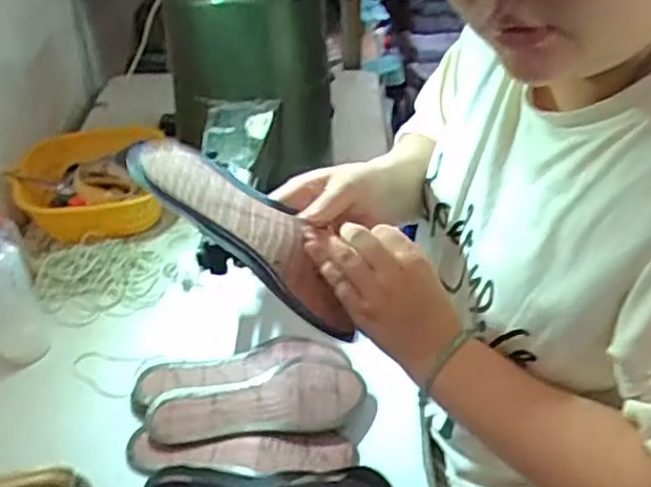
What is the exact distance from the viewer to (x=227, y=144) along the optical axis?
0.784 m

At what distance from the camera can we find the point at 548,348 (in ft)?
1.688

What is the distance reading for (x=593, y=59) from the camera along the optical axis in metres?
0.440

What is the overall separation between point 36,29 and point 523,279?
90.5 centimetres

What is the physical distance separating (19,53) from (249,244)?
71.9 centimetres

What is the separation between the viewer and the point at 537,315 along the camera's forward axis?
505 millimetres

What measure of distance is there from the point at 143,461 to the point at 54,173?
21.48 inches

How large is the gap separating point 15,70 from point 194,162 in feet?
2.067

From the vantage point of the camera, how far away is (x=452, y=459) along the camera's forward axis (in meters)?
0.669

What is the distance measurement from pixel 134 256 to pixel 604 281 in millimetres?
633

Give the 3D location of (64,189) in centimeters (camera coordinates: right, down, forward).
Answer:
(-36.0, -7.5, 94.7)

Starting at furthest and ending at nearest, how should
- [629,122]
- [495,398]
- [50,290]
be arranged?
[50,290] > [495,398] > [629,122]

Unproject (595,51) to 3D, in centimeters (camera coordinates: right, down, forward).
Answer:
(17.1, -12.1, 43.4)

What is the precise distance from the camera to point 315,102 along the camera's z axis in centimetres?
86.2

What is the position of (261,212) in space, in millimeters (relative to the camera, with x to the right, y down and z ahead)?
(-51, -25, 553)

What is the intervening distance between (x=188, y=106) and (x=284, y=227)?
1.461 ft

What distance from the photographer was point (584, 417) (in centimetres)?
49.4

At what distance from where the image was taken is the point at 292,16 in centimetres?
82.8

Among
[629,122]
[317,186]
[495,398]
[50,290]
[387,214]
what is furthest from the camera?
[50,290]

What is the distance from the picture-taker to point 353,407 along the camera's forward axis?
2.292 feet

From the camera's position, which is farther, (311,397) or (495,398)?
(311,397)

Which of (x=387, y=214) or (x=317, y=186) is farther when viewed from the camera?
(x=387, y=214)

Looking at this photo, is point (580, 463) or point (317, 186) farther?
point (317, 186)
